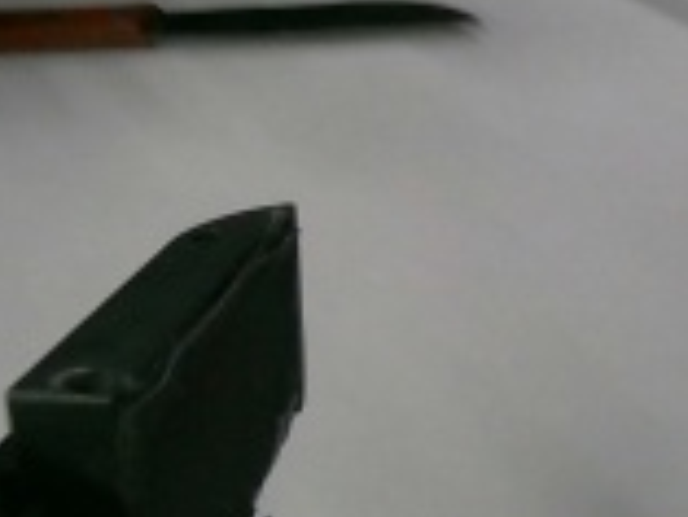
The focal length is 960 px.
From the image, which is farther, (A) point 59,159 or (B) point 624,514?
(A) point 59,159

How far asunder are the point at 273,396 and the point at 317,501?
0.329 feet

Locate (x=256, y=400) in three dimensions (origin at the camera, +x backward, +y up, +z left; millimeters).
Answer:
(-87, -12, 7)

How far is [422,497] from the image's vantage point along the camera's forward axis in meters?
0.18

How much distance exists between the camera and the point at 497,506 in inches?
6.72

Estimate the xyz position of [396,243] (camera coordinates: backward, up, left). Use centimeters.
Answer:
(-21.8, 0.4, -1.3)

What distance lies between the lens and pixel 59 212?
0.27m

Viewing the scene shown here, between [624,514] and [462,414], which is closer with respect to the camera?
[624,514]

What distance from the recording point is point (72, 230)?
264 millimetres

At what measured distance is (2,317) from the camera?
253mm

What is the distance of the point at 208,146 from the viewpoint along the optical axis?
0.870ft

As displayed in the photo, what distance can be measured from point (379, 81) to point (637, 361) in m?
0.12

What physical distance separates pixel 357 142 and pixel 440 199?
3.3 cm

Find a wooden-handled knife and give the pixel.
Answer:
[190, 19]

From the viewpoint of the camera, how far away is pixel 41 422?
6.9 cm

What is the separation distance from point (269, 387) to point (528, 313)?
112mm

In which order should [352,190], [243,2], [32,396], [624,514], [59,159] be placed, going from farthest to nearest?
[243,2], [59,159], [352,190], [624,514], [32,396]

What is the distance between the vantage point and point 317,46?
27.6 cm
